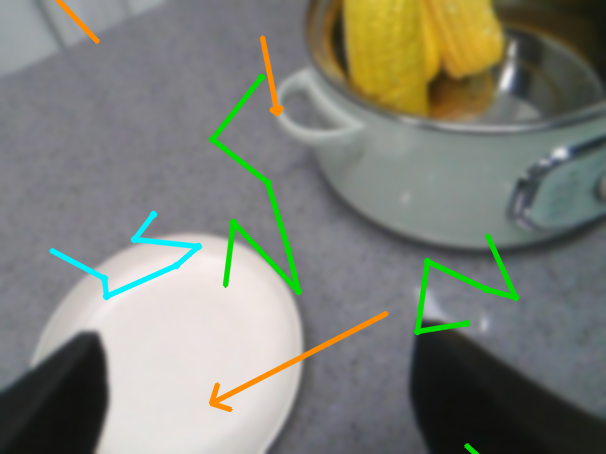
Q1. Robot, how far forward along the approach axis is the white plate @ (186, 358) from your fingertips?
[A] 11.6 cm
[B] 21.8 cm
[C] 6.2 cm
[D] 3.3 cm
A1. [B] 21.8 cm

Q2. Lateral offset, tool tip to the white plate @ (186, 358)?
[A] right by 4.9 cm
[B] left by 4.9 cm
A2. [B] left by 4.9 cm

